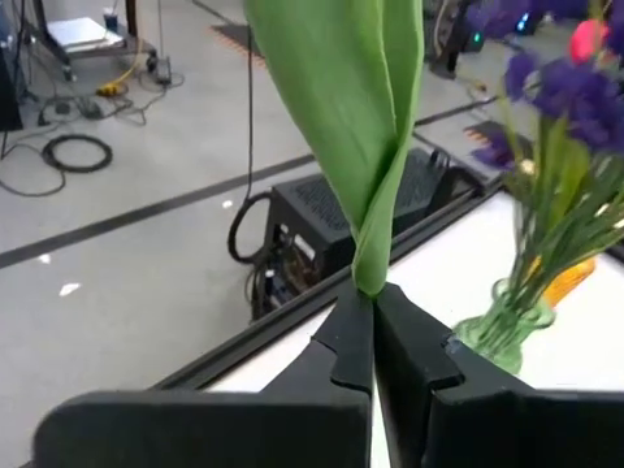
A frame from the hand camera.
what depth is the point at <14, 330> at

Looks like 1.32 metres.

Estimate the depth separation of the point at <111, 280> relative to the point at <350, 193>.

About 1.43 metres.

Which one is farther, camera-wise: the point at <7, 319> or the point at <180, 47>?

The point at <180, 47> is more distant.

